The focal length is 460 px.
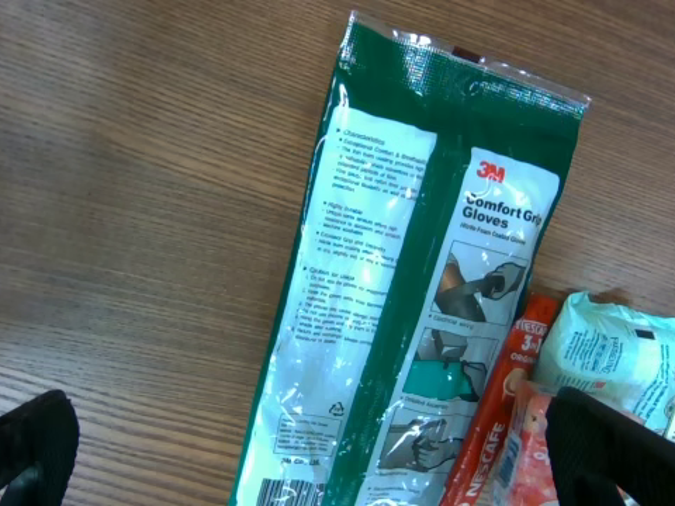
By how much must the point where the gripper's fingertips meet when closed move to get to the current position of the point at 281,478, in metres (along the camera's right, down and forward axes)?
(-0.025, 0.087, 0.148)

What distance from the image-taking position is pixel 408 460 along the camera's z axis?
0.847ft

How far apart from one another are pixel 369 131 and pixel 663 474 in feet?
0.60

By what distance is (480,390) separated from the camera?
0.26 metres

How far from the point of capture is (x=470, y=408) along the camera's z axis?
0.26 metres

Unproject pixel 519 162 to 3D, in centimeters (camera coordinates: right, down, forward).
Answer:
(9.3, -4.6, 23.8)

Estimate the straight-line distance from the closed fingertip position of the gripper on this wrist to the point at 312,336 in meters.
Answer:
0.14

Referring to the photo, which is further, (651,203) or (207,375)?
(651,203)

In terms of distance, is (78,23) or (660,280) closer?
(78,23)

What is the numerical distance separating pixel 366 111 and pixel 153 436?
0.670ft

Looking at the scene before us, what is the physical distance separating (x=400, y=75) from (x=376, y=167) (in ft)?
0.15

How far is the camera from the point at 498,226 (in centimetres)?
23.9

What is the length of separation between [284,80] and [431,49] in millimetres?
73

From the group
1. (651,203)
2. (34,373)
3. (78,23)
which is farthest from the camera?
(651,203)

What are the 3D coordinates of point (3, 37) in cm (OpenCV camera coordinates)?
(-15.3, -9.9, 20.0)

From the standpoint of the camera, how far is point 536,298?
0.26 meters

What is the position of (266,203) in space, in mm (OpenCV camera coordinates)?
(-37, -26, 233)

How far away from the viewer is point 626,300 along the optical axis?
28.2 centimetres

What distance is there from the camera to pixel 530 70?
0.810ft

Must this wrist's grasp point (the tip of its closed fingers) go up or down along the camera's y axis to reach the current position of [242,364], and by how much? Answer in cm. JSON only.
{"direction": "down", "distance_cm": 2.7}

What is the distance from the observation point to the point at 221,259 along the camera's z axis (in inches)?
9.21

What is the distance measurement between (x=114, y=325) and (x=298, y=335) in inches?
3.75

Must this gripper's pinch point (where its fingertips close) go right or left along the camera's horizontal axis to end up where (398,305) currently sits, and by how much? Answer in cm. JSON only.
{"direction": "right", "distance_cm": 3.7}

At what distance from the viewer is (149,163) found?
8.66 inches

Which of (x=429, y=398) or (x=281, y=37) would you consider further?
(x=429, y=398)

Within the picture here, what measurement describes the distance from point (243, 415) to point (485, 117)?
0.667 ft

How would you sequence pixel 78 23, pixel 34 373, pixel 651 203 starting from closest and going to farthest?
pixel 78 23 → pixel 34 373 → pixel 651 203
